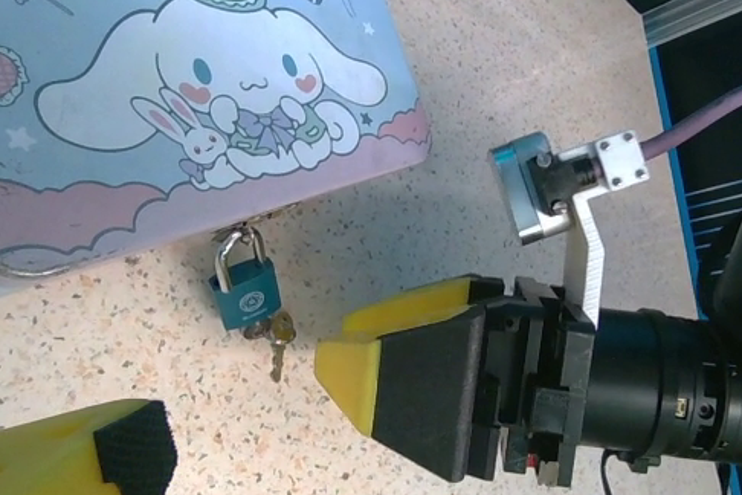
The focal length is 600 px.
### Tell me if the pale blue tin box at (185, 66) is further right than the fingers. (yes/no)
No.

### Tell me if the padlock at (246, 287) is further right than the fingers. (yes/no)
No.

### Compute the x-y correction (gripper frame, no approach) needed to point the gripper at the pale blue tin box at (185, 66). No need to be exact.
Shift 8 cm to the left and 3 cm up.

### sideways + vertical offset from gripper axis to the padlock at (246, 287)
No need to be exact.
Aligning the claw with the padlock at (246, 287) in gripper coordinates takes 8 cm to the left and 6 cm down.

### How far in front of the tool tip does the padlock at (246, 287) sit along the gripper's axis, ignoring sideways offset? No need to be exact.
The padlock at (246, 287): 12 cm.

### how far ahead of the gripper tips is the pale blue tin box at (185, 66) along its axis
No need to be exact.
11 cm or so.

